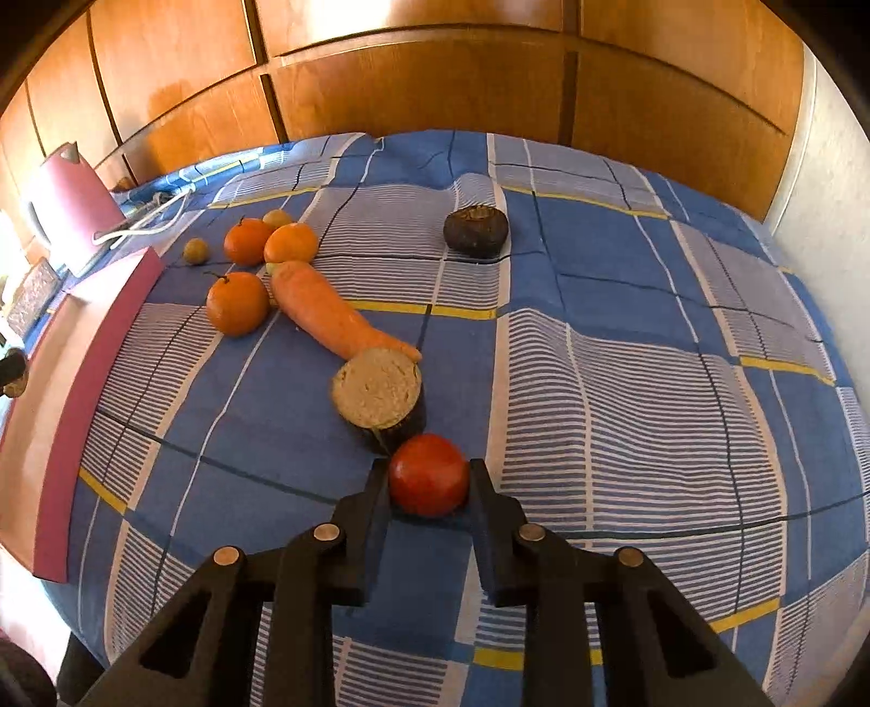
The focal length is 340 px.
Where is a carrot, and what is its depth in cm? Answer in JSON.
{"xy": [331, 315], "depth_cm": 15.7}
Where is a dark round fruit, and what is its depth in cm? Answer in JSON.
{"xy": [476, 231], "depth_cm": 19.2}
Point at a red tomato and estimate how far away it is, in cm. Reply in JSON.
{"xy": [429, 473], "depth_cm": 10.6}
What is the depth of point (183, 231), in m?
0.280
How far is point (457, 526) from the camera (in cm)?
11.3
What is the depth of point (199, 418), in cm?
14.8
